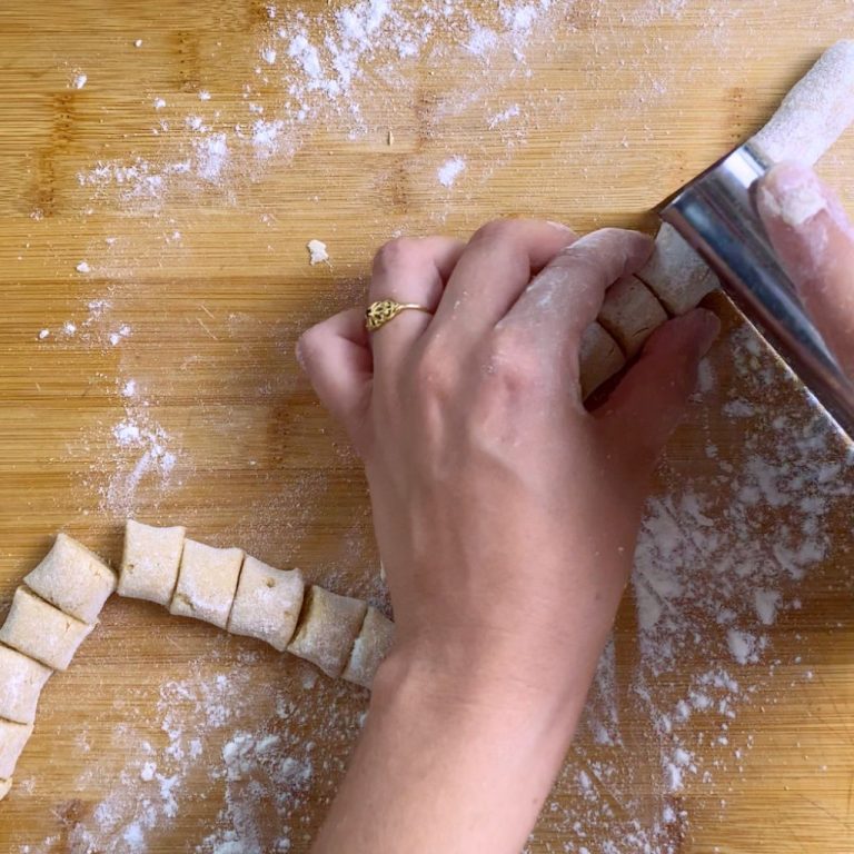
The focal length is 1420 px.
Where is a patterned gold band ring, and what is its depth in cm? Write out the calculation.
Pixel: (387, 313)
Edge pixels: (365, 318), (428, 308)
Apparent span = √((428 - 365)² + (318 - 308)²) = 64 px
Physical span ≈ 1.7 cm
Depth = focal length · physical span / apparent span = 1420 · 1.7 / 64 = 37.7 cm
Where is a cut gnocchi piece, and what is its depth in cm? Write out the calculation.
Pixel: (267, 603)
Edge pixels: (266, 564), (267, 642)
Apparent span = √((267 - 266)² + (642 - 564)²) = 78 px
Physical span ≈ 2.2 cm
Depth = focal length · physical span / apparent span = 1420 · 2.2 / 78 = 40.1 cm
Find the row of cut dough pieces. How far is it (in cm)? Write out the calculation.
Pixel: (254, 602)
Edge pixels: (125, 548), (385, 653)
Apparent span = √((385 - 125)² + (653 - 548)²) = 280 px
Physical span ≈ 8.1 cm
Depth = focal length · physical span / apparent span = 1420 · 8.1 / 280 = 41.1 cm
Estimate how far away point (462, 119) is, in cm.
42.5
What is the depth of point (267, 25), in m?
0.43
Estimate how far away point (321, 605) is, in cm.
40.8
